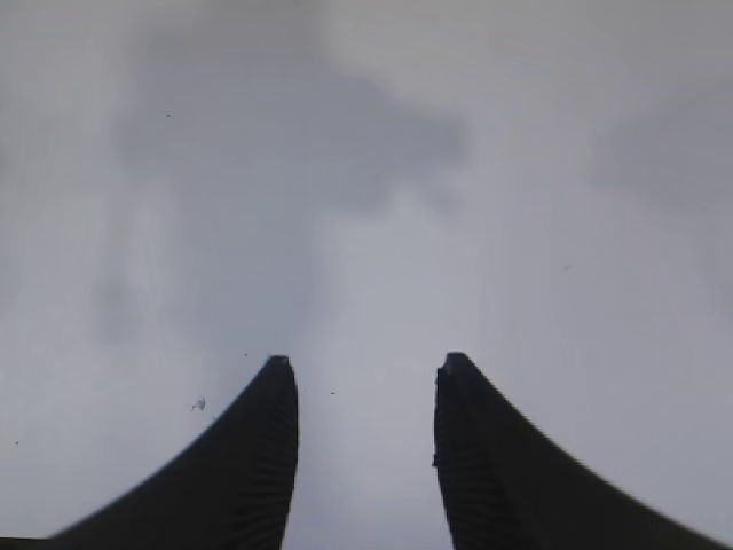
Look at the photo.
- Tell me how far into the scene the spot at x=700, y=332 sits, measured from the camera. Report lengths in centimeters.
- 27.9 cm
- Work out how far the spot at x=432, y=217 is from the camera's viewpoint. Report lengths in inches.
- 10.8 in
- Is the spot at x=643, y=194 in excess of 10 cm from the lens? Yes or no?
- yes
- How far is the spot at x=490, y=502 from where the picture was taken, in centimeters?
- 7.7 cm
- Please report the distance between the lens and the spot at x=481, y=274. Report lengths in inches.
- 10.9 in
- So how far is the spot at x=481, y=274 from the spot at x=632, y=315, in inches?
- 3.0 in
